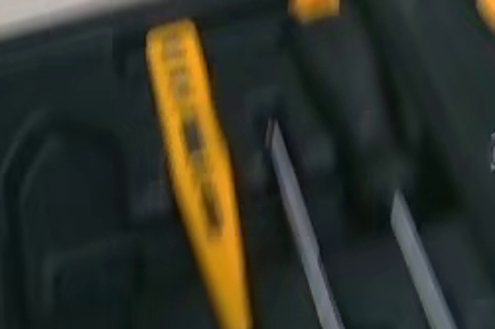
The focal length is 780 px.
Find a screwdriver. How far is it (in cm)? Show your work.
Pixel: (200, 162)
Endpoints: (184, 221), (238, 209)
Size in pixels = sqrt((238 - 184)^2 + (221 - 209)^2) = 55 px
True size ≈ 1.6 cm
Depth = focal length * true size / size in pixels = 780 * 1.6 / 55 = 22.7 cm
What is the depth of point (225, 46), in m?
0.267
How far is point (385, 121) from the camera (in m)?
0.231
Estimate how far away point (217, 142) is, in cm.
23.5
